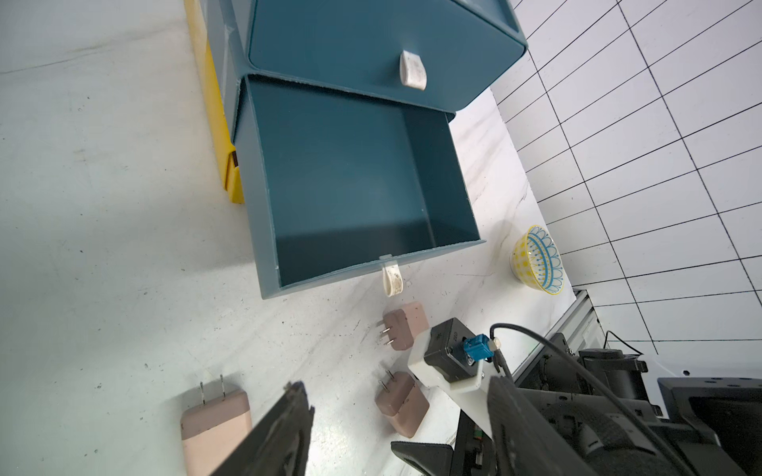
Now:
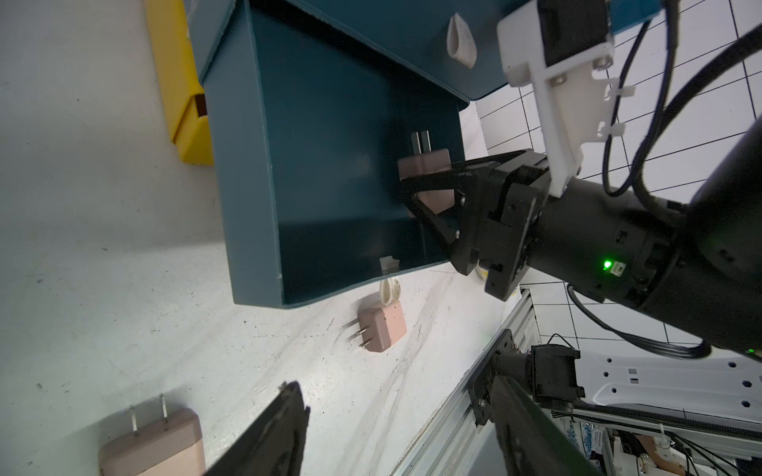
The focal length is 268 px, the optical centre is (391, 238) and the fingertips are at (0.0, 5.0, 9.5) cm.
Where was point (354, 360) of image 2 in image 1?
[381, 357]
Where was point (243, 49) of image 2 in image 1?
[249, 114]
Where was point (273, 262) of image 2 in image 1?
[272, 258]
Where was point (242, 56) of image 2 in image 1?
[249, 119]
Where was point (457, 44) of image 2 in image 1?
[407, 74]
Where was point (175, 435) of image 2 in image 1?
[229, 405]
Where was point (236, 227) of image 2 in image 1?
[252, 238]
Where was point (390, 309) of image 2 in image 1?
[411, 310]
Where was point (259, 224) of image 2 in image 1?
[261, 231]
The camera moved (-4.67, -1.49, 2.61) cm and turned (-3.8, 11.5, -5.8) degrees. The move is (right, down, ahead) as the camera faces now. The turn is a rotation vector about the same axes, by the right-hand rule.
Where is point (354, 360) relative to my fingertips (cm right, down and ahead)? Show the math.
In image 1: (381, 357)
Lens distortion: small
Without the rotation = (381, 357) rotated by (3.8, -11.5, 5.8) degrees = (316, 335)
Shift in x = 316 - 354 = -38 px
Pixels from centre = 316 - 391 = -75 px
Depth = (focal length × move right - pixels from centre × move ahead) / shift = (268 × (-4.67) - (-75) × 2.61) / (-38) = (-1251.56 - (-195.75)) / (-38) = -1055.81 / (-38) = 27.8 cm
Right of the camera ≈ -3.9 cm
Down from the camera ≈ 11.9 cm
From the fingertips = (right, down, depth) - fingertips = (-3.9, 11.9, 27.8) - (0.0, 5.0, 9.5) = (-3.9, 6.9, 18.3) cm
Between the fingers? no
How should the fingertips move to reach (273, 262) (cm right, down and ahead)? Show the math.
In image 1: (272, 258)
Lens distortion: small
Without the rotation = (272, 258) rotated by (3.8, -11.5, 5.8) degrees = (200, 225)
Shift in x = 200 - 273 = -73 px
Pixels from centre = 200 - 391 = -191 px
Depth = (focal length × move right - pixels from centre × move ahead) / shift = (268 × (-4.67) - (-191) × 2.61) / (-73) = (-1251.56 - (-498.51)) / (-73) = -753.05 / (-73) = 10.3 cm
Right of the camera = (x - centre x) × depth / focal length = (273 - 391) × 10.3 / 268 = -4.5 cm
Down from the camera = (y - centre y) × depth / focal length = (262 - 238) × 10.3 / 268 = 0.9 cm
From the fingertips = (right, down, depth) - fingertips = (-4.5, 0.9, 10.3) - (0.0, 5.0, 9.5) = (-4.5, -4.1, 0.8) cm
Between the fingers? no
